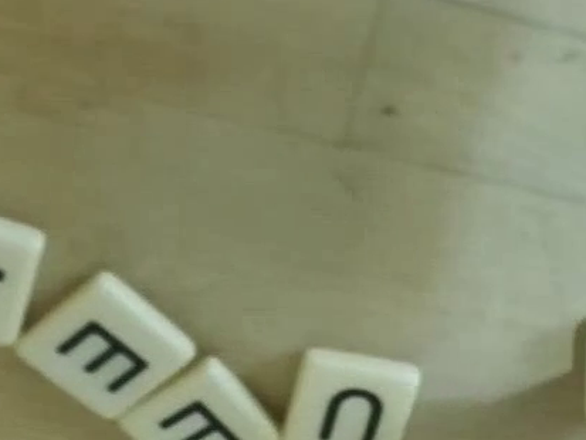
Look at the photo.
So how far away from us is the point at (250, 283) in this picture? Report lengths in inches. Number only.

6.2

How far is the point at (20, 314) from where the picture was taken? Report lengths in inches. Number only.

6.3

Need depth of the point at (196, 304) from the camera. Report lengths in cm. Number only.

15.9

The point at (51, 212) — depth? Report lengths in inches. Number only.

6.0

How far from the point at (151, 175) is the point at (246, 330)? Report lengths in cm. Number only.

2.8

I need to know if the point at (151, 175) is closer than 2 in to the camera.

no

